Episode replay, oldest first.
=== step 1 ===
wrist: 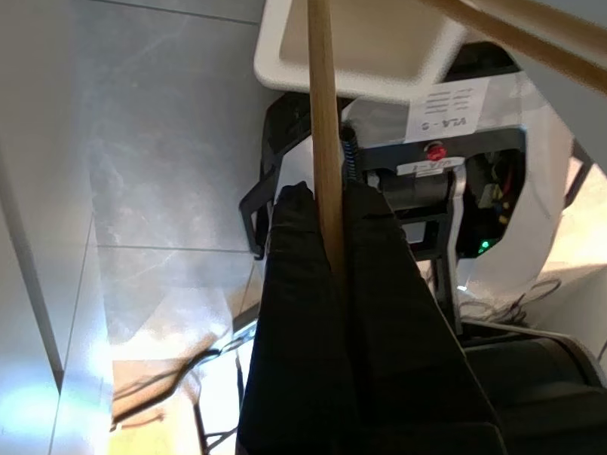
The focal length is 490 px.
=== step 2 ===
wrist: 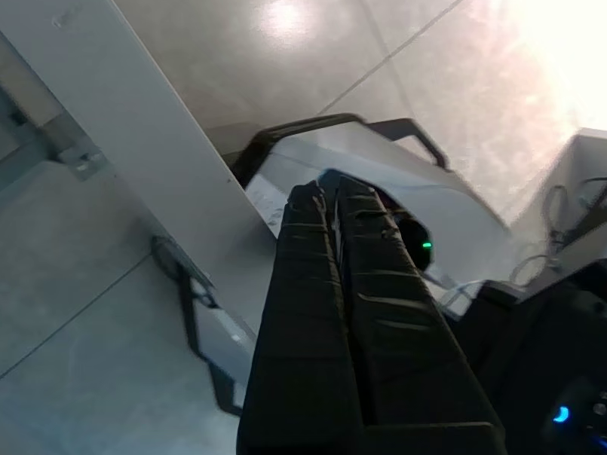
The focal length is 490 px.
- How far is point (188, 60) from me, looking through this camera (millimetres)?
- ~852mm
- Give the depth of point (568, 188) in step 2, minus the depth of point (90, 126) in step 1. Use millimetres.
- 566mm
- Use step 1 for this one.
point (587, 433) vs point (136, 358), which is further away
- point (136, 358)
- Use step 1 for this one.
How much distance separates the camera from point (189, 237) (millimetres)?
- ~1082mm
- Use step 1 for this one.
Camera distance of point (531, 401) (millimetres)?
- ~474mm
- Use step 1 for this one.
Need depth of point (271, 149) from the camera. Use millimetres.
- ~700mm
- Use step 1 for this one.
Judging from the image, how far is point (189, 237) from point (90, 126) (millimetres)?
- ~336mm
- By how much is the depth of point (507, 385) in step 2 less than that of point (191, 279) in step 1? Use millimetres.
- 777mm
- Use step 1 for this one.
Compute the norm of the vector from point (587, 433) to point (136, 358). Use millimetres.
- ~1254mm
